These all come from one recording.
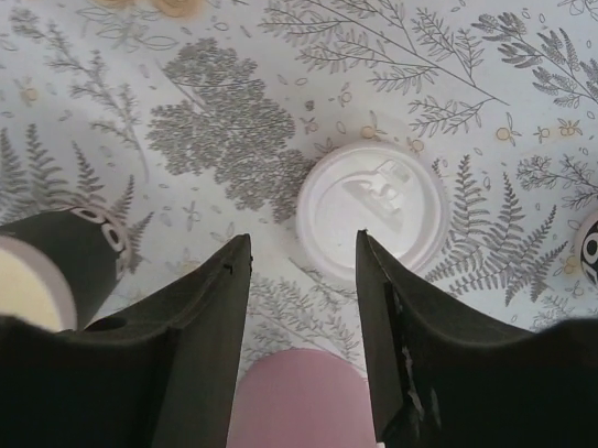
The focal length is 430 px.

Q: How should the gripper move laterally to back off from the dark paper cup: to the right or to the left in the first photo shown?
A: right
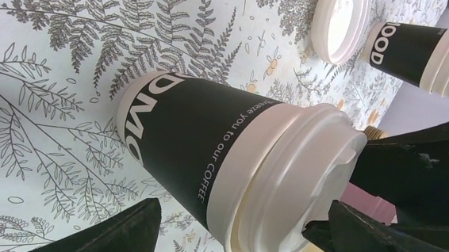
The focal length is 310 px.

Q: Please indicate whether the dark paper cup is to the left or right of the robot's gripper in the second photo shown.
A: right
